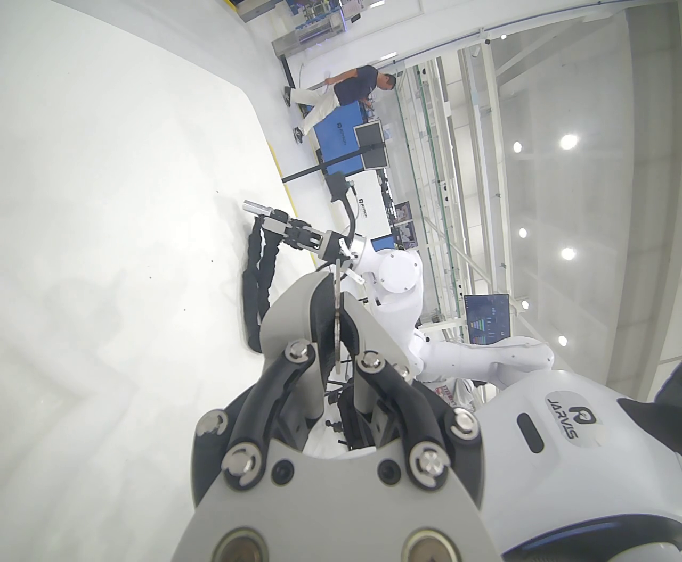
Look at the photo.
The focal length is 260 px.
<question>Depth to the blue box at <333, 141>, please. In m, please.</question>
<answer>4.19 metres</answer>
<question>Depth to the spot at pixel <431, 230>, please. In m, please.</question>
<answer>5.80 metres</answer>
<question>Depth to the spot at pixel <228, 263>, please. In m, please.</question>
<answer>0.40 metres</answer>
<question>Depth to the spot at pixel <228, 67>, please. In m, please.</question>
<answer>2.17 metres</answer>
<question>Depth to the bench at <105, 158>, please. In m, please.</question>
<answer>0.24 metres</answer>
